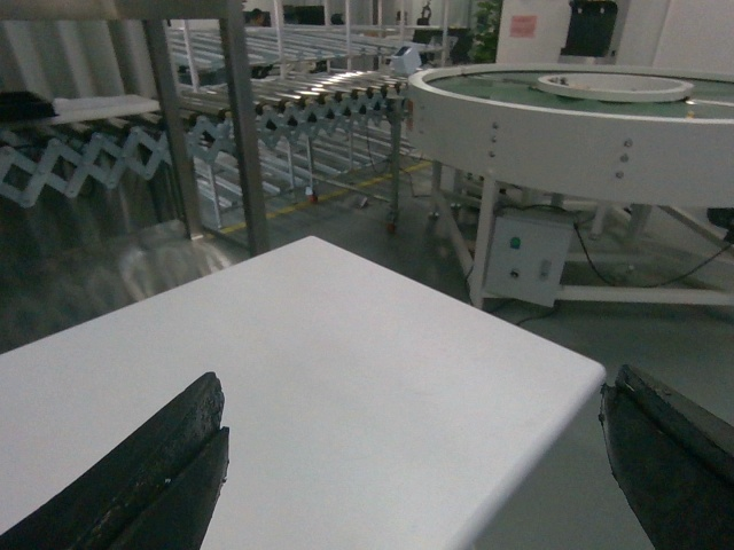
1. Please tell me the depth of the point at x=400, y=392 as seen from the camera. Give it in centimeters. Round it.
Its depth is about 48 cm.
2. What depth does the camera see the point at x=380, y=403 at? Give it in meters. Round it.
It's roughly 0.46 m from the lens.
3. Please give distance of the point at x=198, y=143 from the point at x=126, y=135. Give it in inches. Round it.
I'd say 10 in.
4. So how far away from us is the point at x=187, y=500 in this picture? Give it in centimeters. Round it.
Roughly 8 cm from the viewpoint.
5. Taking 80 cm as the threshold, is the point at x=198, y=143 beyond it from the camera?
Yep
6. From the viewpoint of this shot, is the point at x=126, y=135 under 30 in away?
Nope
